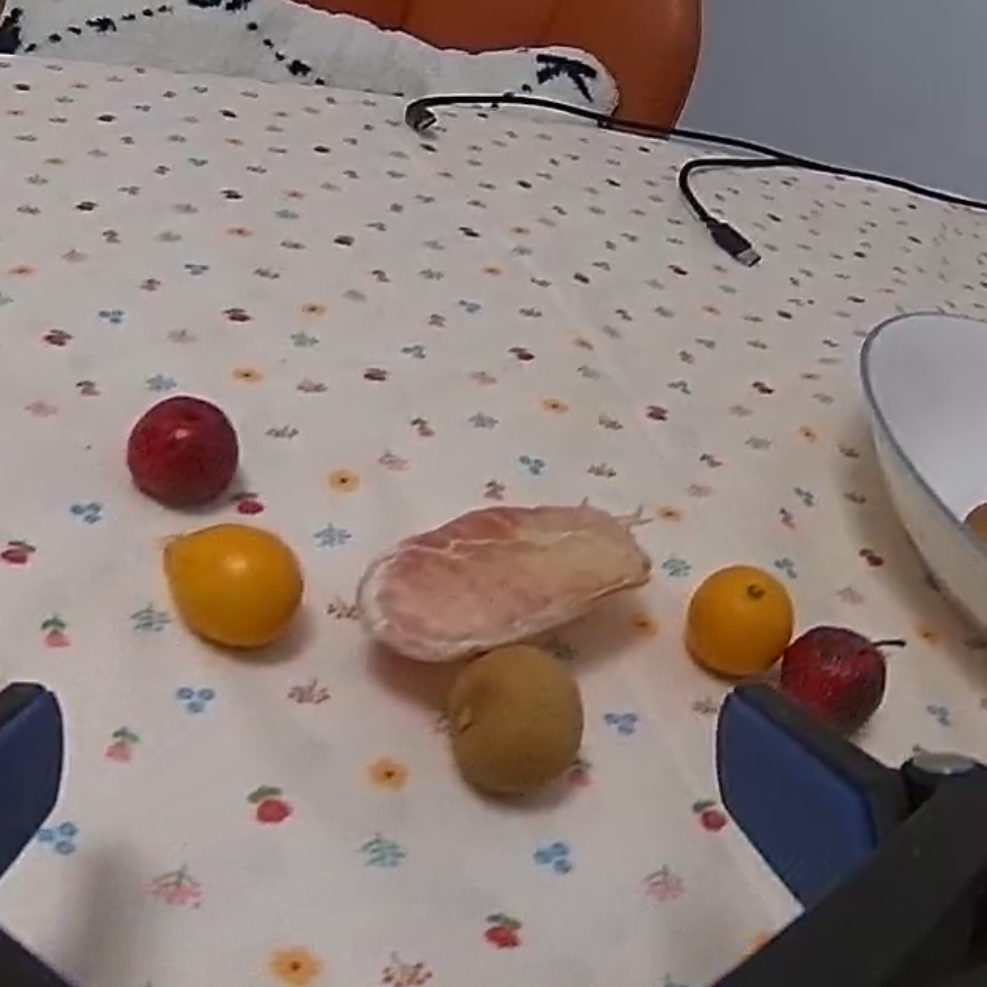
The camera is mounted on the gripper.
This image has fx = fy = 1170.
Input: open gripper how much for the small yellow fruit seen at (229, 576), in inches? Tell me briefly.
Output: 1.0 inches, roughly.
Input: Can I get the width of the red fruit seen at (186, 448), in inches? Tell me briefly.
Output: About 1.0 inches.
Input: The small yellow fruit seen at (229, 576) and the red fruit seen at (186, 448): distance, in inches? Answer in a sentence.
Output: I get 1.7 inches.
